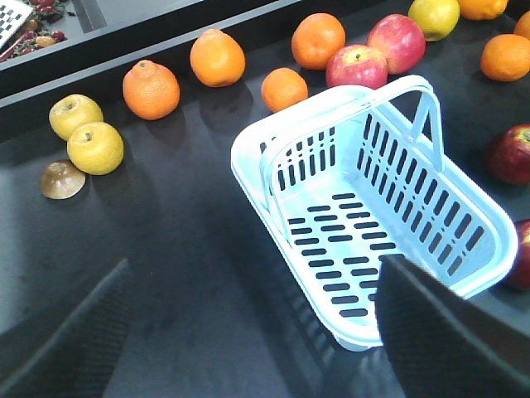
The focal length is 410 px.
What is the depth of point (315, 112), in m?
0.493
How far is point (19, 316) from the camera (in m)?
0.543
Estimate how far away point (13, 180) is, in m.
0.686
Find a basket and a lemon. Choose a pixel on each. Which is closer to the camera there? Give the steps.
Basket: at (349, 184), depth ≈ 59.4 cm
Lemon: at (436, 16), depth ≈ 69.0 cm
Compare the depths: 59.4 < 69.0
Answer: basket
